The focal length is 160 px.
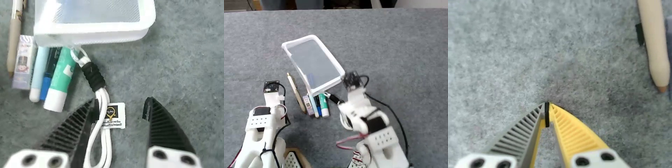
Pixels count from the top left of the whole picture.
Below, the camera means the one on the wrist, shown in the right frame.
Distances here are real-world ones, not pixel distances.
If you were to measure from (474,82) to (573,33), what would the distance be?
6.9 centimetres

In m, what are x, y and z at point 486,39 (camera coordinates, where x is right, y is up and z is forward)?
(-0.041, 0.025, 0.093)

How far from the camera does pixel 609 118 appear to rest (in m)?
0.11

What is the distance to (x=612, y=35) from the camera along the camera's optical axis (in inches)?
3.71

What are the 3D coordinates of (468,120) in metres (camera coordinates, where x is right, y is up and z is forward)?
(-0.061, -0.027, 0.110)

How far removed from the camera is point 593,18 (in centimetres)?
9.1

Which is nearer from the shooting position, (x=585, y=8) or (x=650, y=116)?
(x=585, y=8)

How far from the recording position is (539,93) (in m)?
0.11

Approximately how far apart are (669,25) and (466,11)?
114mm

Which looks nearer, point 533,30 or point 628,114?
point 533,30

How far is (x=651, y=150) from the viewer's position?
12.5cm

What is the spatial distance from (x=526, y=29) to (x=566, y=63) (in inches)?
1.20

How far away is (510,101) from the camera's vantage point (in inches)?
4.20

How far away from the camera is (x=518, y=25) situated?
91mm

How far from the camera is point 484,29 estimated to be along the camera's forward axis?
91mm

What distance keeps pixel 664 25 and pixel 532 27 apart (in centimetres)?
7.7

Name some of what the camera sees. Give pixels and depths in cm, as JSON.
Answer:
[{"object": "beige pen", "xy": [654, 42], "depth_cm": 9.2}]
